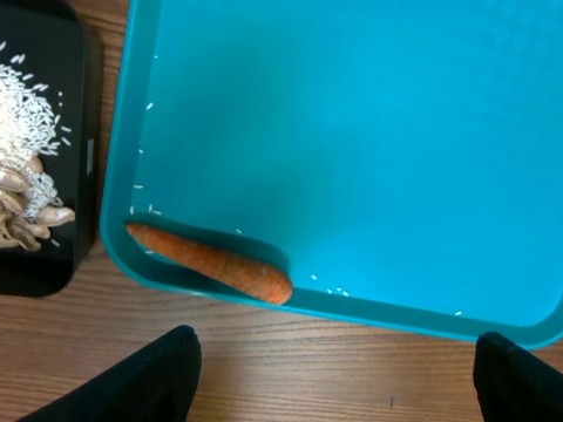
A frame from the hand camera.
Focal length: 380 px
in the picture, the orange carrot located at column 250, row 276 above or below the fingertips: above
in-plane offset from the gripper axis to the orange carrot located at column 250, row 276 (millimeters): left by 64 and down by 91
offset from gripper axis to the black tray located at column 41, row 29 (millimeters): left by 188 and up by 71
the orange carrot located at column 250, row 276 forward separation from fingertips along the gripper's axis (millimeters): 156
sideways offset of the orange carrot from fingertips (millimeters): left by 64
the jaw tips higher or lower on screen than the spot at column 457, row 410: higher
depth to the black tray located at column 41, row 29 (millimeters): 239
